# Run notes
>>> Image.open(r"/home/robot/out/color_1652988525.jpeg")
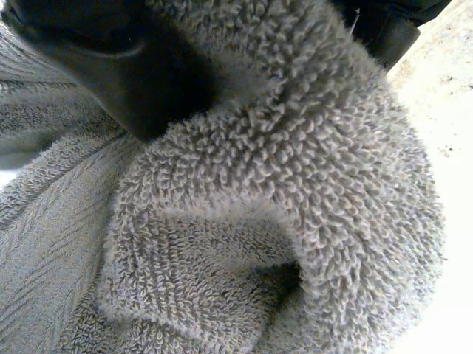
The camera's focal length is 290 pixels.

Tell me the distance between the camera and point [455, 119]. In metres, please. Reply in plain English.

Depth: 0.555 metres.

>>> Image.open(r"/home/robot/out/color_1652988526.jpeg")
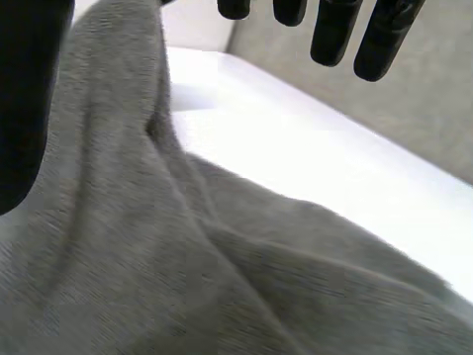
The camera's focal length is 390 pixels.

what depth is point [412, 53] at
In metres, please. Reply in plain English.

That's 0.674 metres.

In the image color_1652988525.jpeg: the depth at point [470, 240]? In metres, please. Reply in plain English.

It's roughly 0.561 metres from the lens.

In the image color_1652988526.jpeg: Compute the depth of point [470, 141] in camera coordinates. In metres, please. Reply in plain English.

Maybe 0.636 metres.

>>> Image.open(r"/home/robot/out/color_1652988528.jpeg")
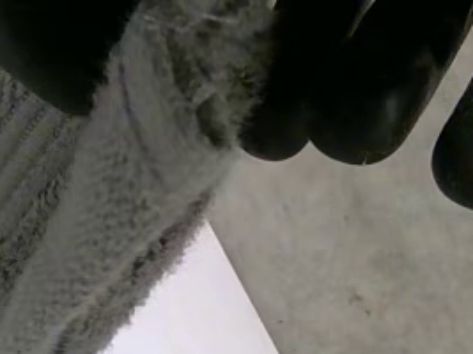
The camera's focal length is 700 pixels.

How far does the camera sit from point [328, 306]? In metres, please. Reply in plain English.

0.732 metres, roughly.

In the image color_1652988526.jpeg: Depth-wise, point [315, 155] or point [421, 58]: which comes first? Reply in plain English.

It looks like point [315, 155] is nearer.

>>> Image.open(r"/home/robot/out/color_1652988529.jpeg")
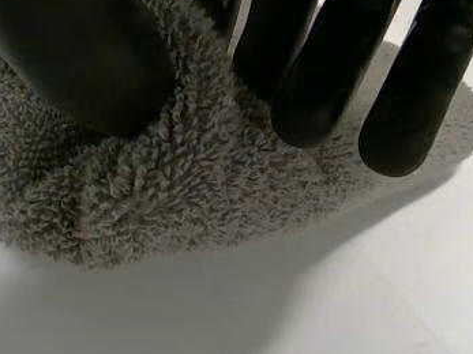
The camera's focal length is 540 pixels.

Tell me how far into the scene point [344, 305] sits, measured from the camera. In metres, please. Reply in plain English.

It's roughly 0.186 metres from the lens.

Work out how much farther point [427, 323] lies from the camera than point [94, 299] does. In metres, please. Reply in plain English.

Around 0.056 metres, I think.

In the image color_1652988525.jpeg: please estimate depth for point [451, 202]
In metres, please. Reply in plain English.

It's 0.575 metres away.

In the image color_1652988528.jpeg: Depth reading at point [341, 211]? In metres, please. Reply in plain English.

Approximately 0.721 metres.

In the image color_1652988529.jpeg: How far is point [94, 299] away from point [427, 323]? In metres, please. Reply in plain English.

0.124 metres

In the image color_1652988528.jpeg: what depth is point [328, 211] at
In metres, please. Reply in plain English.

It's 0.726 metres away.

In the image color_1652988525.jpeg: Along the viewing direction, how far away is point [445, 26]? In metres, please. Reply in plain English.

Around 0.548 metres.

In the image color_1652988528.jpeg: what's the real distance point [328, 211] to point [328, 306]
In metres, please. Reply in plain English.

Best guess: 0.102 metres.

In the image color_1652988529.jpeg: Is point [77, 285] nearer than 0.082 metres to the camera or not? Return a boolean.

False

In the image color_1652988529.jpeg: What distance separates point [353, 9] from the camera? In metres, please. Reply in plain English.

Its depth is about 0.116 metres.

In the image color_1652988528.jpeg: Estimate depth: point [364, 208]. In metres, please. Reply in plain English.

0.711 metres, roughly.

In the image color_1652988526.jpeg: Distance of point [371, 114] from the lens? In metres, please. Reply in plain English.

0.742 metres from the camera.

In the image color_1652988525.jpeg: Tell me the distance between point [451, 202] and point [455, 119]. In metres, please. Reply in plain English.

~0.163 metres

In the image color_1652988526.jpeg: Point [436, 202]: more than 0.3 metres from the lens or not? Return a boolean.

True

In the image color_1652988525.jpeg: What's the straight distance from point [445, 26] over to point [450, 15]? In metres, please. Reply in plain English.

About 0.020 metres apart.

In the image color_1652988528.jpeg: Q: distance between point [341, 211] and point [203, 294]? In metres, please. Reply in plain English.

They're about 0.168 metres apart.

